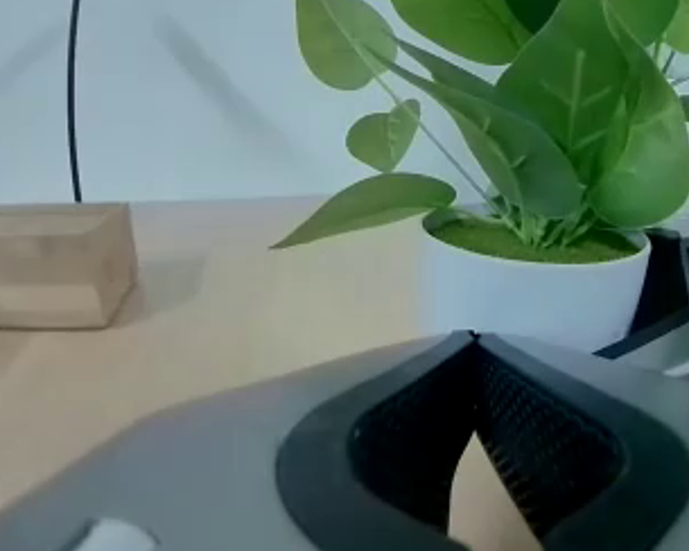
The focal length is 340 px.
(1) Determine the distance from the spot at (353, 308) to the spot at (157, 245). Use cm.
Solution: Approximately 31.3 cm.
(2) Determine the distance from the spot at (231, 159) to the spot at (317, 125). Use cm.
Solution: Approximately 19.2 cm.
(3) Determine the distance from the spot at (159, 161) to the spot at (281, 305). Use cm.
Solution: Approximately 53.4 cm.
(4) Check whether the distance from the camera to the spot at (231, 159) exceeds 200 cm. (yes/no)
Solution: No.
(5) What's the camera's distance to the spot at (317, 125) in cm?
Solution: Approximately 70.7 cm.
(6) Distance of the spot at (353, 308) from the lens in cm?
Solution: Approximately 32.0 cm.
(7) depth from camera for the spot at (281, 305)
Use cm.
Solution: Approximately 33.0 cm.
